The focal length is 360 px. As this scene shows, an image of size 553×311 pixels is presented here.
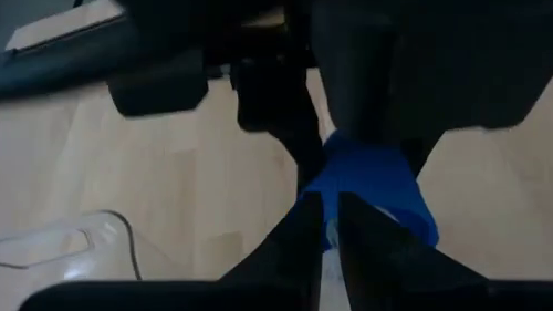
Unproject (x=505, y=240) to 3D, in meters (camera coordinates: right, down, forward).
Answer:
(0.155, 0.058, 0.233)

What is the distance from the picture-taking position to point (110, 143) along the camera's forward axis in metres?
0.411

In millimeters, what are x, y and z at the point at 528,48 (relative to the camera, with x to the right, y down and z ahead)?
(48, -20, 64)

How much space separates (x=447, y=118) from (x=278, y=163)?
256 millimetres

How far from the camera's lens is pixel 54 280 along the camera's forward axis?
332 millimetres

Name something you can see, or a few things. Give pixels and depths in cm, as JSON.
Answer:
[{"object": "blue roll", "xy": [377, 189], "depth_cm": 13.2}]

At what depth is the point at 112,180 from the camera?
0.378m

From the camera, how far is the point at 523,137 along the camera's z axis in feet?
0.875

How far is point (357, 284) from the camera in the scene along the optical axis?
0.274 feet

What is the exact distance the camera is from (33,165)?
43.0 centimetres

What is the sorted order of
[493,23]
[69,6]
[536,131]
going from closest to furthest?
[493,23], [536,131], [69,6]

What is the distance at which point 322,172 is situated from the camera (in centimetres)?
15.1

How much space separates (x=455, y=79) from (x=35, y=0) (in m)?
3.507

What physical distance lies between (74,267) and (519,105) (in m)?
0.366

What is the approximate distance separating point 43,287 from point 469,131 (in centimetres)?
39.3

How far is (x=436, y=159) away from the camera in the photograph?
0.280 meters

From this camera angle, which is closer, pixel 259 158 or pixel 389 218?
pixel 389 218

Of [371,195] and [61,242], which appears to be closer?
[371,195]
